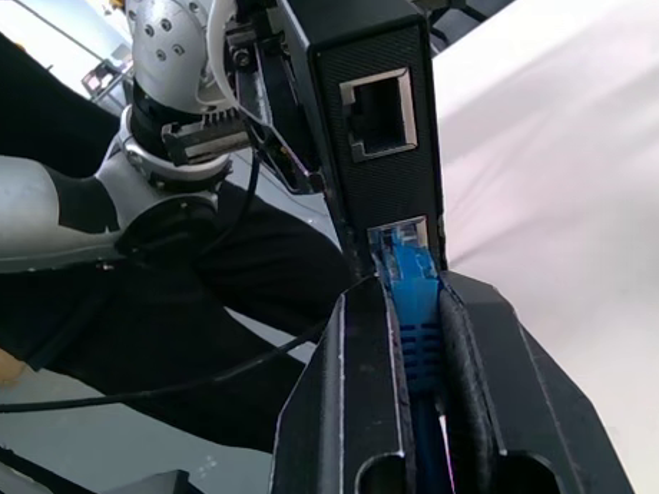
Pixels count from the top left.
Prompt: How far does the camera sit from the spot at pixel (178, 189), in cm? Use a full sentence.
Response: Along the camera's viewing axis, the spot at pixel (178, 189) is 32.4 centimetres out.

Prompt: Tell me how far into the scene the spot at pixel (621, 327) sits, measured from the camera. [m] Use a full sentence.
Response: The distance from the camera to the spot at pixel (621, 327) is 0.224 metres.

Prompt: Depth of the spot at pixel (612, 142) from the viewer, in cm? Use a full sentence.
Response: In this image, the depth of the spot at pixel (612, 142) is roughly 29.9 centimetres.

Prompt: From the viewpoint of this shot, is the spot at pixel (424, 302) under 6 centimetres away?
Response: no

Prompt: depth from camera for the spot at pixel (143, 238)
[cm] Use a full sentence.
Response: The spot at pixel (143, 238) appears at a camera distance of 33.1 centimetres.

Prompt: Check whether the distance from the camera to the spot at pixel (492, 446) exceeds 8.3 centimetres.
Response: no

